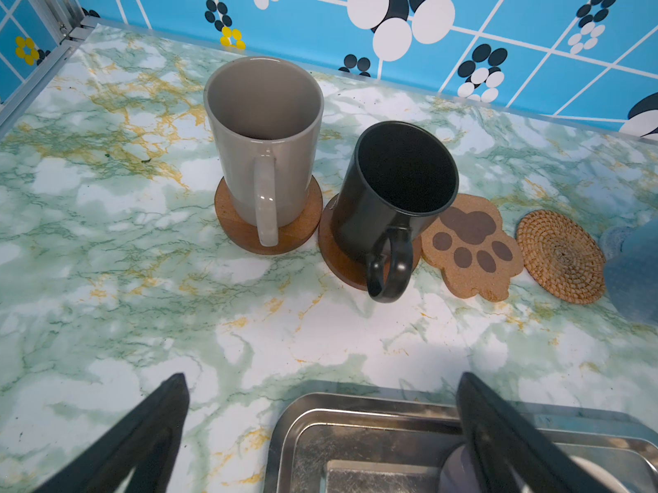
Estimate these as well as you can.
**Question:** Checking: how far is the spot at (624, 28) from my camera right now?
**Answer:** 36.0 cm.

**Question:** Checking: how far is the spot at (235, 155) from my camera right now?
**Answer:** 18.0 cm.

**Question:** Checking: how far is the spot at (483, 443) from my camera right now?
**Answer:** 8.6 cm.

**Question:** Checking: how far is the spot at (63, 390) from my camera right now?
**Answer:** 20.5 cm.

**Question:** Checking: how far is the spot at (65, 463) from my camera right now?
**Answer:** 19.1 cm.

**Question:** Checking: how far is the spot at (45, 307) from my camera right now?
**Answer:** 22.2 cm.

